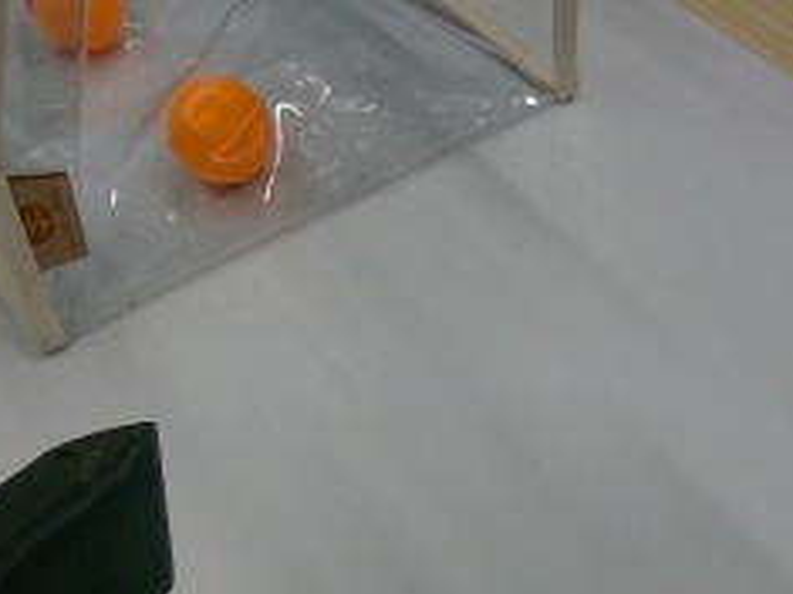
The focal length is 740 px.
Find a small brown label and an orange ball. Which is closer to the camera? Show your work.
Small brown label: at (42, 194), depth: about 22.9 cm
Orange ball: at (221, 116), depth: about 27.7 cm
Compare the depths: 22.9 < 27.7
Closer: small brown label
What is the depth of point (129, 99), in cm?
33.0
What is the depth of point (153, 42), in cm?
35.4
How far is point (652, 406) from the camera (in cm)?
24.5
